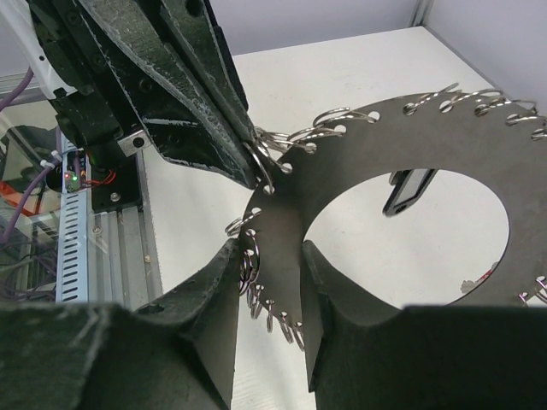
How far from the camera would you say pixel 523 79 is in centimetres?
64.3

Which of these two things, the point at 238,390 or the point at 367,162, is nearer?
the point at 367,162

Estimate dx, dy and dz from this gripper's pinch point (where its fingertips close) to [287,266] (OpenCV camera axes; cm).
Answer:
(0.7, 0.8, -0.4)

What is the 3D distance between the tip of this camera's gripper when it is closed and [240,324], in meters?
0.274

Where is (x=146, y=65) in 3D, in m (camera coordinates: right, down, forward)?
(-0.052, -0.058, 0.134)

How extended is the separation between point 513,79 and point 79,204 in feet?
2.712

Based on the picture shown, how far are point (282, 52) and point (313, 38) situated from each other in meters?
0.134

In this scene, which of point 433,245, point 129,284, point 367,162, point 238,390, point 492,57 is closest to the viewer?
point 367,162

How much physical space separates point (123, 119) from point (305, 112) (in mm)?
475

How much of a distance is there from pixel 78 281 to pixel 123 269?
5.6 cm

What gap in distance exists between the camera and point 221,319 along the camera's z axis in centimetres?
7.9

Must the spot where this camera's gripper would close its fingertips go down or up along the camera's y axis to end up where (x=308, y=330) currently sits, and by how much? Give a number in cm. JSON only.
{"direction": "down", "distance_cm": 2.0}

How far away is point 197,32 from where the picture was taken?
0.459 ft

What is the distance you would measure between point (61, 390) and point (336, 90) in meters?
0.689

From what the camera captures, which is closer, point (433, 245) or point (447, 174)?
point (433, 245)

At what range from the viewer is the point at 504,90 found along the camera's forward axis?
684mm

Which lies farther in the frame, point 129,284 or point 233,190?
point 233,190

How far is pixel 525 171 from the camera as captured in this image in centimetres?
12.0

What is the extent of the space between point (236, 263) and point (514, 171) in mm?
107

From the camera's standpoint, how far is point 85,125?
418 mm

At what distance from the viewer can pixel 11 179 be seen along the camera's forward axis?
825mm

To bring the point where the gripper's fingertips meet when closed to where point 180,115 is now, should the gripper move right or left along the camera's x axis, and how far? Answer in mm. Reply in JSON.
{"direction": "left", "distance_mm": 44}

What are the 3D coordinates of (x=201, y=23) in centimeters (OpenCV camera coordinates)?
(-3.1, -7.9, 14.1)

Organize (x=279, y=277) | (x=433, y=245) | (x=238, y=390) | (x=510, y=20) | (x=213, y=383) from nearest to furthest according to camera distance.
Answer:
(x=213, y=383) → (x=279, y=277) → (x=238, y=390) → (x=433, y=245) → (x=510, y=20)

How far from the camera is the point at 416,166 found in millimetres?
126

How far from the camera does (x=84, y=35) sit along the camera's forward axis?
0.150 m

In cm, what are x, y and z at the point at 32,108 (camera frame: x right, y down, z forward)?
(-49.3, -20.3, 67.1)
